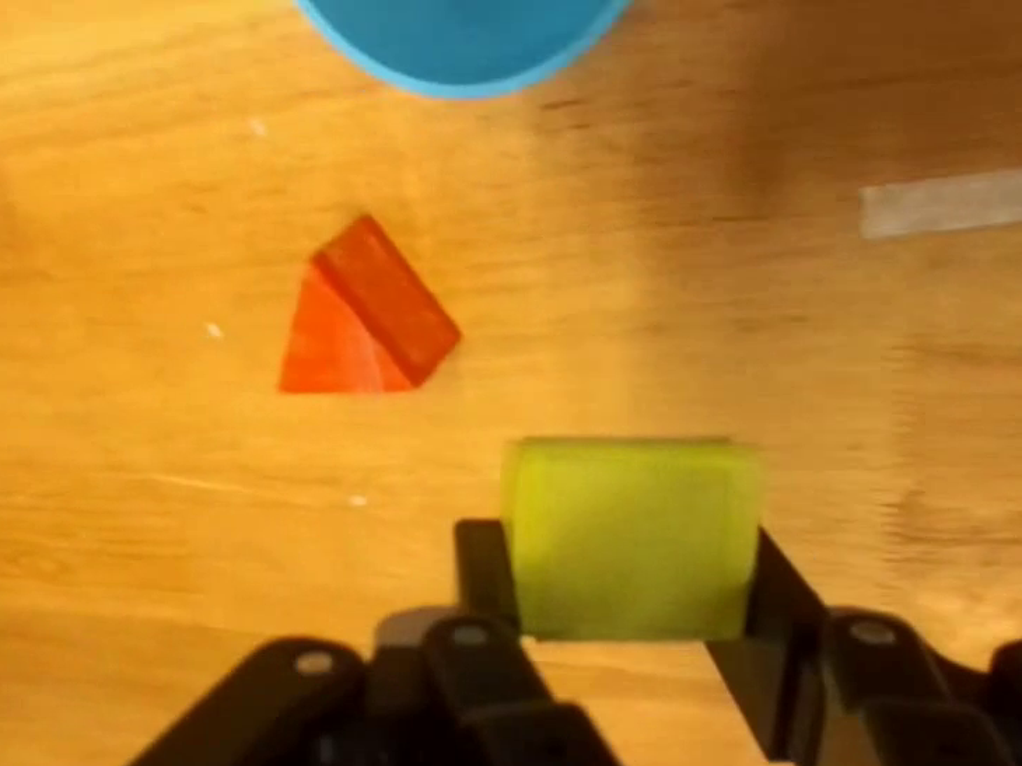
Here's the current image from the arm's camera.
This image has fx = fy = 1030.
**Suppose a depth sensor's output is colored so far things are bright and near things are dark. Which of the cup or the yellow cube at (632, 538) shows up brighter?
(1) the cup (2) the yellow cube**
1

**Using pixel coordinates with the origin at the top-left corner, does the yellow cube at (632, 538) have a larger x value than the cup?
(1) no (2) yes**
2

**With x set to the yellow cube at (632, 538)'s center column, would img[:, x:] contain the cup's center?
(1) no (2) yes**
1

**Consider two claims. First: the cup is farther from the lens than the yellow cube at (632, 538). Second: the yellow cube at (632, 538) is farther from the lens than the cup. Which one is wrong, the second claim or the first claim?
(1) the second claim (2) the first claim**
1

